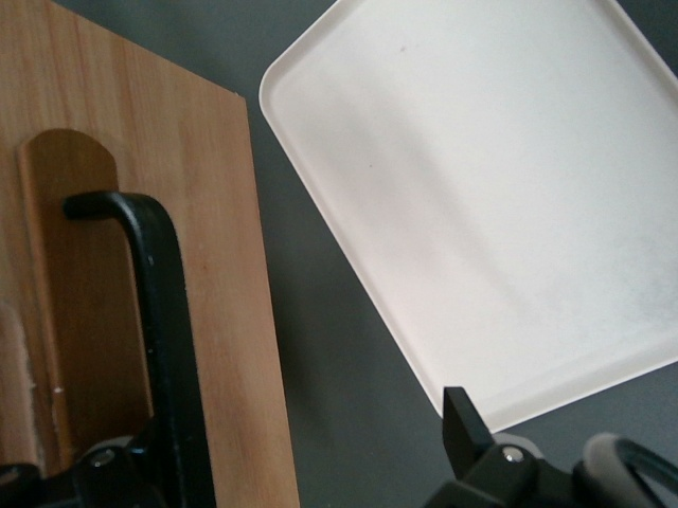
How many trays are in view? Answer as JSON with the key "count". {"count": 1}
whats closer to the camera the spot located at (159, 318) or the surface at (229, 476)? spot located at (159, 318)
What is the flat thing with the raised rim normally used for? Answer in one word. Carrying
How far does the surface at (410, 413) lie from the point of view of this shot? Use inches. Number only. 14.7
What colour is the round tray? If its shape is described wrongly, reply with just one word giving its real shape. Rectangular
